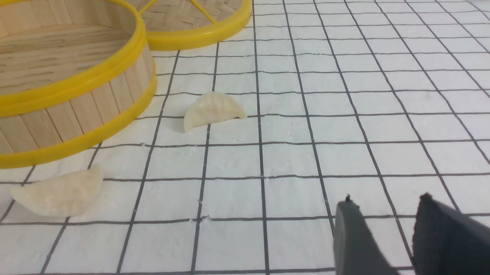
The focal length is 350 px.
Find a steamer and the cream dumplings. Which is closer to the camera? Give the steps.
Steamer: pixel (76, 96), depth ≈ 27.7 cm
Cream dumplings: pixel (59, 193), depth ≈ 24.9 cm
Depths: 24.9 < 27.7
Closer: cream dumplings
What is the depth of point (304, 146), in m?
0.305
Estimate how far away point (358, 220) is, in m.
0.097
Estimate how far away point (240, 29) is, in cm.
46.5
